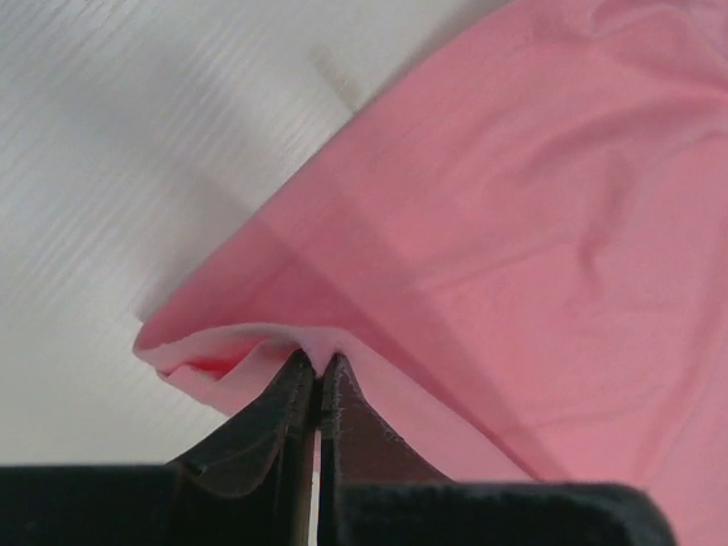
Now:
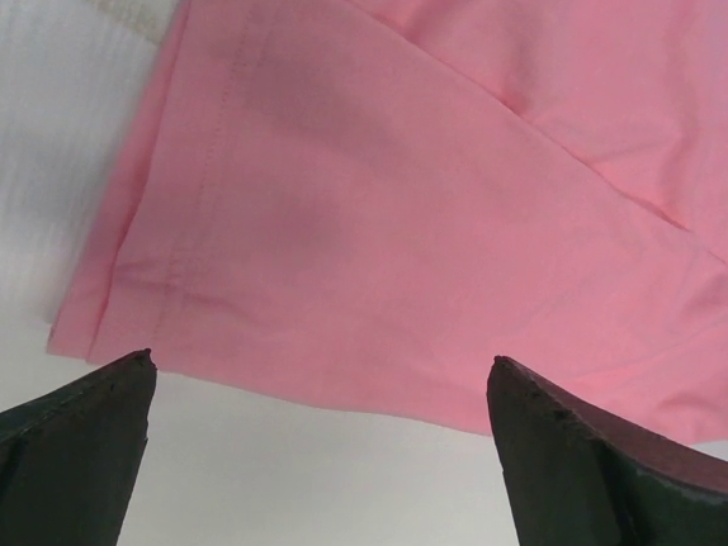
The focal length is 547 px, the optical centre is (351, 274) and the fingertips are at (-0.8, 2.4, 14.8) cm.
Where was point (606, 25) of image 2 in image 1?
[680, 198]
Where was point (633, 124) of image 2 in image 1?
[679, 285]
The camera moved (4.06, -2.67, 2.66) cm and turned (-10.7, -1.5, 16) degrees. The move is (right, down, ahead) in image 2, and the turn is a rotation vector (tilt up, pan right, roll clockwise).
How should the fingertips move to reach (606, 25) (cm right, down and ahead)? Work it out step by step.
Same point in image 1: (680, 198)
Lens distortion: small
With the camera's turn undone = (680, 198) rotated by (10.7, 1.5, -16) degrees = (670, -10)
Parallax in x = 670 - 606 = 64 px
Pixels from centre = 670 - 351 = 319 px
Depth = (focal length × move right - pixels from centre × move ahead) / parallax = (547 × 4.06 - 319 × 2.66) / 64 = (2220.82 - 848.54) / 64 = 1372.28 / 64 = 21.4 cm
Right of the camera ≈ 10.1 cm
Down from the camera ≈ -9.9 cm
From the fingertips = (right, down, depth) - fingertips = (10.1, -9.9, 21.4) - (-0.8, 2.4, 14.8) = (10.9, -12.3, 6.6) cm
Would closing now pinch that exact spot? no
